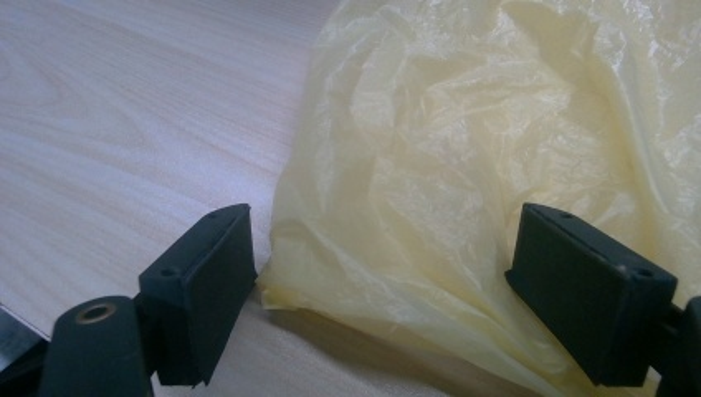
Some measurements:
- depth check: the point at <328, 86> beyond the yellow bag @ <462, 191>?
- yep
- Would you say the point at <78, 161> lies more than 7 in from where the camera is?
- nope
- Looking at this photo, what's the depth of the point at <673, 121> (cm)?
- 11.7 cm
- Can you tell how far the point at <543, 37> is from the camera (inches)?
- 5.5 in
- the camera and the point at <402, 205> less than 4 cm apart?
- nope
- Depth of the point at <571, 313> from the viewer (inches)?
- 2.9 in
